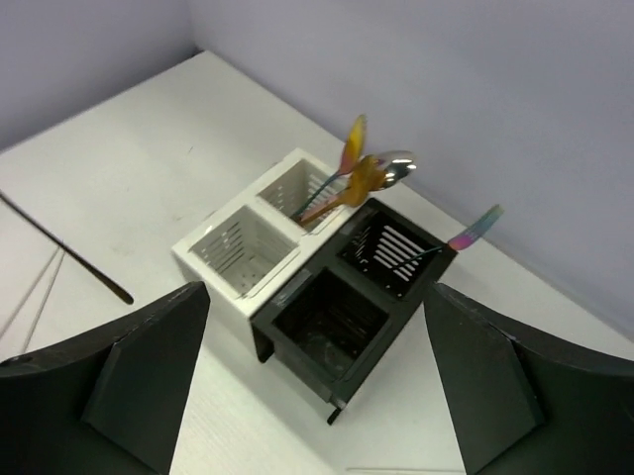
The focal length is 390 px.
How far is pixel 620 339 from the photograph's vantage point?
48.8 cm

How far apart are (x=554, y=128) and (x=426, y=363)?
0.298 metres

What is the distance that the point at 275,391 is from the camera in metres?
0.431

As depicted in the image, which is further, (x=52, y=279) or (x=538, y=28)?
(x=52, y=279)

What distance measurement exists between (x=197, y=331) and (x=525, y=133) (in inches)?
17.36

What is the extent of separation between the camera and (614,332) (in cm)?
49.4

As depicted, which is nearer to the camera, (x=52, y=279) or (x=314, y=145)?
(x=52, y=279)

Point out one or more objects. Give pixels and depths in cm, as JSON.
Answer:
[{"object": "rainbow-tinted utensil", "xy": [466, 237], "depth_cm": 36.9}, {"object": "black caddy", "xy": [337, 317], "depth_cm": 43.4}]

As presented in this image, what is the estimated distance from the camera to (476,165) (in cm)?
51.4

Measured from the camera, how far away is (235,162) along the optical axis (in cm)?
60.8

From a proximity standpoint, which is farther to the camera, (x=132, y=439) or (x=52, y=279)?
(x=52, y=279)

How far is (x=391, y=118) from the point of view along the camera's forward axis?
56.3 centimetres

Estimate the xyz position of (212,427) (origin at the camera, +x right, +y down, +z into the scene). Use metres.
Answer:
(-0.106, 0.201, 0.407)

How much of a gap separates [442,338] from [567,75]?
375 millimetres

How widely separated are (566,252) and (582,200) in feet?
0.283

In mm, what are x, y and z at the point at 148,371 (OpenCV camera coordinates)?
(-42, 34, 98)

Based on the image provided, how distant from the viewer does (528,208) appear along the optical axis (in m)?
0.497

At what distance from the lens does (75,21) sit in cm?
59.7
